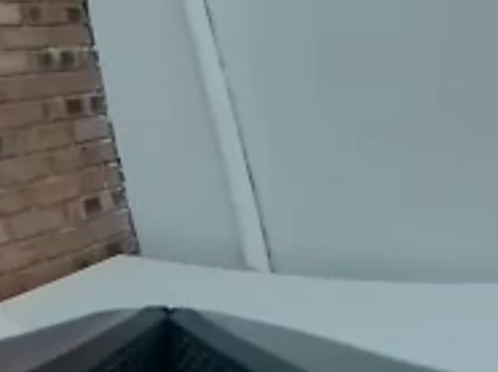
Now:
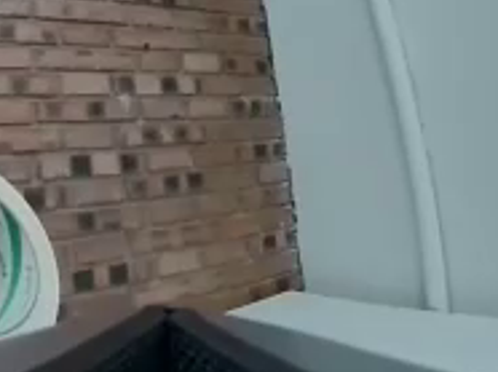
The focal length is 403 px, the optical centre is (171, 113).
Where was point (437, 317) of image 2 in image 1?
[261, 277]
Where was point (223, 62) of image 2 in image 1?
[25, 12]
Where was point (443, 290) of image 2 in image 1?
[261, 248]
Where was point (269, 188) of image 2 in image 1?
[87, 146]
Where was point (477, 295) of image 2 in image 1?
[299, 253]
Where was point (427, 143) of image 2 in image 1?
[228, 82]
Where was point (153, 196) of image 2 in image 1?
out of view
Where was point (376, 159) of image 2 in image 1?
[182, 105]
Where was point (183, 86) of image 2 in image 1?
out of view
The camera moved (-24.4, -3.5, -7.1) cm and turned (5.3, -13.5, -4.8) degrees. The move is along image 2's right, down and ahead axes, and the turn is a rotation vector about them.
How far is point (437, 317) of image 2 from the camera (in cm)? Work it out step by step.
Same point in image 1: (261, 277)
Lens distortion: too large to triangulate
Depth ≈ 63.2 cm
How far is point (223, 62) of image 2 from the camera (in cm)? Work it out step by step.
Same point in image 1: (25, 12)
Lens distortion: too large to triangulate
Depth ≈ 106.0 cm
